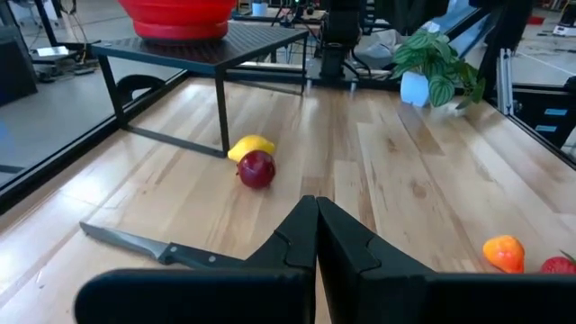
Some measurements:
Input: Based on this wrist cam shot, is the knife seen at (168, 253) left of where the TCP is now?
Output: yes
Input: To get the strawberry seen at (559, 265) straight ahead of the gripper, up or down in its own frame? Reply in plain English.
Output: To aim directly at the strawberry seen at (559, 265), the end effector must shift, in its own frame, down.
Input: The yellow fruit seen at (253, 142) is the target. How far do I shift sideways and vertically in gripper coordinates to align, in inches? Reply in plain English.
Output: The in-plane displacement from the gripper axis to the yellow fruit seen at (253, 142) amounts to 2.4 inches to the left and 2.1 inches down.
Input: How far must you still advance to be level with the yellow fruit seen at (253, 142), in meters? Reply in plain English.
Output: Along where the gripper points, the separation between its tips and the yellow fruit seen at (253, 142) is 0.293 meters.
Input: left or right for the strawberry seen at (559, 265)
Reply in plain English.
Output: From the hand's current position, the strawberry seen at (559, 265) is to the right.
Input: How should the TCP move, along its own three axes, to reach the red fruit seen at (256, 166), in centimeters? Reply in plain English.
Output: In the gripper's own frame, the offset from the fingertips to the red fruit seen at (256, 166) is 5.1 centimeters to the left, 6.9 centimeters down and 23.7 centimeters forward.
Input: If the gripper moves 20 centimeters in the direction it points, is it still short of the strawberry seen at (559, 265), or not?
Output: no
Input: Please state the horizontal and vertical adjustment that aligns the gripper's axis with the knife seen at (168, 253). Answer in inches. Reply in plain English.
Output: To center the knife seen at (168, 253) on the tool axis, the gripper moves 4.8 inches to the left and 4.5 inches down.
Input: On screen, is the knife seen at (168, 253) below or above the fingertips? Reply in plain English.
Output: The knife seen at (168, 253) appears below the fingertips in the frame.
